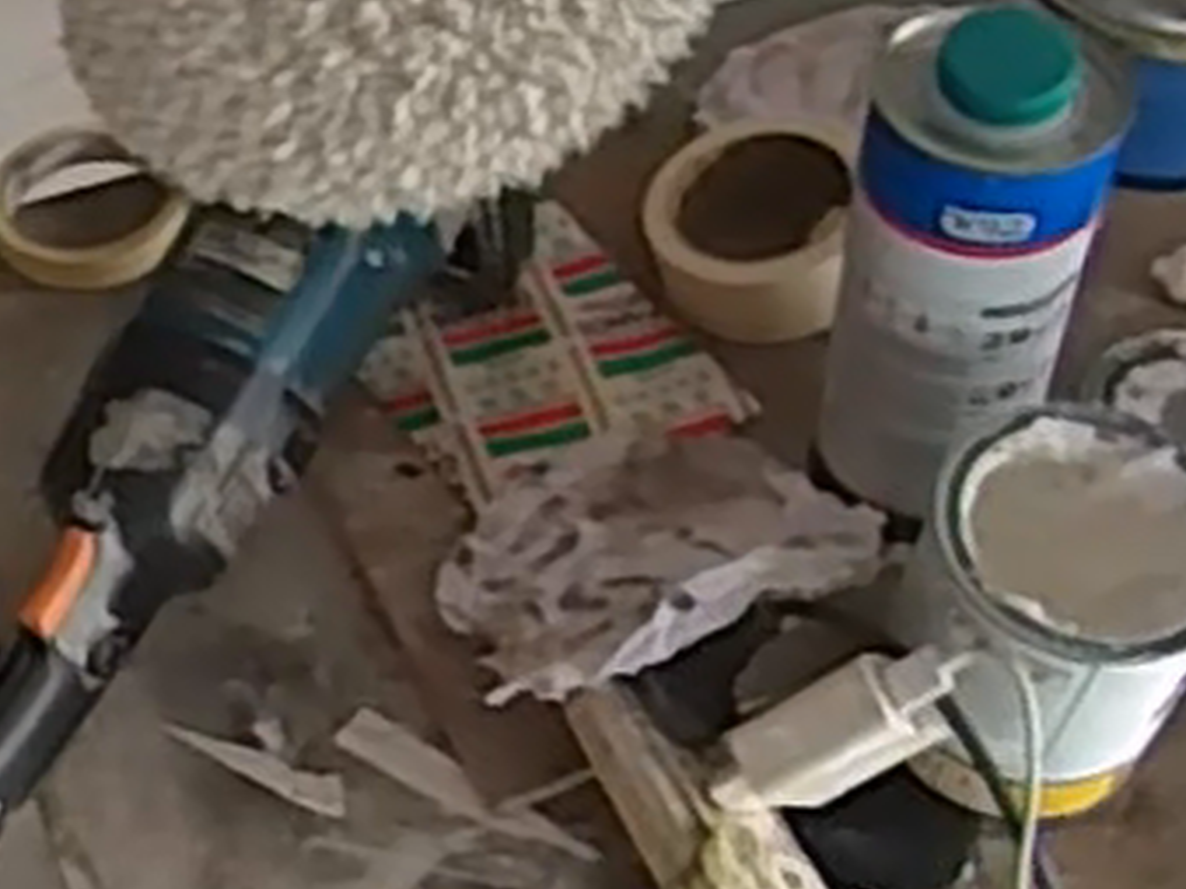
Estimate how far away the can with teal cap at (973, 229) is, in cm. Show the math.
Edge pixels: (1021, 2), (905, 520)
True size ≈ 19.4 cm
Apparent size = √((1021 - 905)² + (520 - 2)²) = 531 px
Focal length ≈ 2110 px
Distance = focal length · true size / apparent size = 2110 · 19.4 / 531 = 77.1 cm
